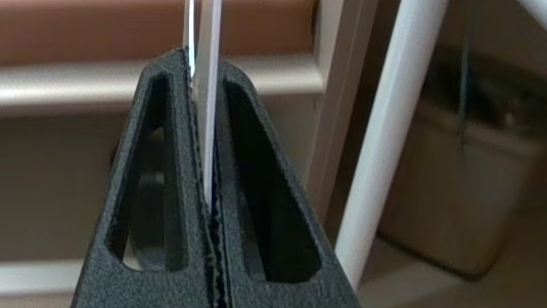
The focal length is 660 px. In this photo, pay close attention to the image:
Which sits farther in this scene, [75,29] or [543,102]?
[543,102]

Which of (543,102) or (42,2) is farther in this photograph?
(543,102)

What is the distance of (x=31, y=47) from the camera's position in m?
0.703

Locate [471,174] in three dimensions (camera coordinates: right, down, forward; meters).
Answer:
(0.271, 0.027, 1.014)

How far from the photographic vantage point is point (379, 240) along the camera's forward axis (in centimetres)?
117.5

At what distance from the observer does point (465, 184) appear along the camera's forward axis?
1.028 meters

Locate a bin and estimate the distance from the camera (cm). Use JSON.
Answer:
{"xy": [453, 189], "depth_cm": 104.4}

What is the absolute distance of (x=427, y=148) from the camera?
102.7cm

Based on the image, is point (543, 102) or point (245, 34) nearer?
point (245, 34)

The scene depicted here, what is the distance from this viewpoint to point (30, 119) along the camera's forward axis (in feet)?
3.871

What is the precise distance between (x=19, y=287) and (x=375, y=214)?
52.9 centimetres

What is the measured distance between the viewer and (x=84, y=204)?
1.070 metres

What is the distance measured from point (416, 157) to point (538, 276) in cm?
30.9

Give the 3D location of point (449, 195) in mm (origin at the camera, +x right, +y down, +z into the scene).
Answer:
(251, 60, 1057)

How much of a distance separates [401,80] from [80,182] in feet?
2.080

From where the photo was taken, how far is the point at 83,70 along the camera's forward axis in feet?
2.399

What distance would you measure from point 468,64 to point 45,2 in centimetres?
63.9

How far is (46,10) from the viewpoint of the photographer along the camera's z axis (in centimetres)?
67.7
